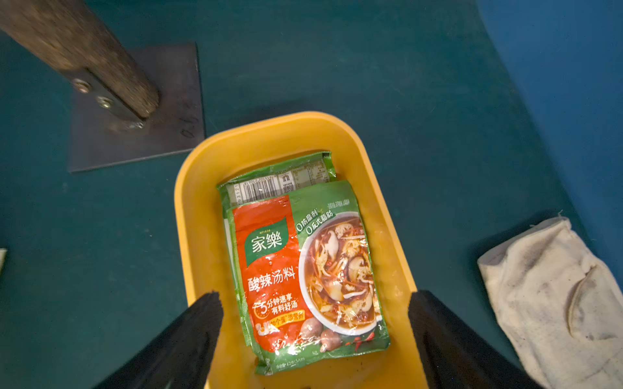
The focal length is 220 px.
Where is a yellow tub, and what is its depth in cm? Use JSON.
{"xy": [241, 149], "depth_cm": 20.6}
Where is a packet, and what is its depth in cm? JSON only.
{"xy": [306, 290], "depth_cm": 19.1}
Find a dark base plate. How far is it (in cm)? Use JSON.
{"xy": [104, 143], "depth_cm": 24.6}
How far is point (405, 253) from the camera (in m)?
0.239
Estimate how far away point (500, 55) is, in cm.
32.2
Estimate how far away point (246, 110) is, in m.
0.270
